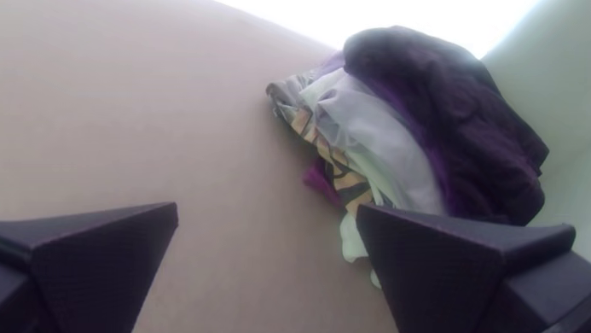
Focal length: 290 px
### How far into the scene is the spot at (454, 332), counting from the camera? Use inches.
From where the picture was taken, the spot at (454, 332) is about 2.2 in away.

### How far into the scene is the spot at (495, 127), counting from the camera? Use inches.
From where the picture was taken, the spot at (495, 127) is about 10.1 in away.

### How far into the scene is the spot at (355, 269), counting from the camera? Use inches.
From where the picture was taken, the spot at (355, 269) is about 12.5 in away.

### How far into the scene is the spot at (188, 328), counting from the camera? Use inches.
From where the picture was taken, the spot at (188, 328) is about 8.5 in away.

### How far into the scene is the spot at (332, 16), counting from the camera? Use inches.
From where the picture was taken, the spot at (332, 16) is about 26.0 in away.

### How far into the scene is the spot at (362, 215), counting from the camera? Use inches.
From where the picture was taken, the spot at (362, 215) is about 4.2 in away.

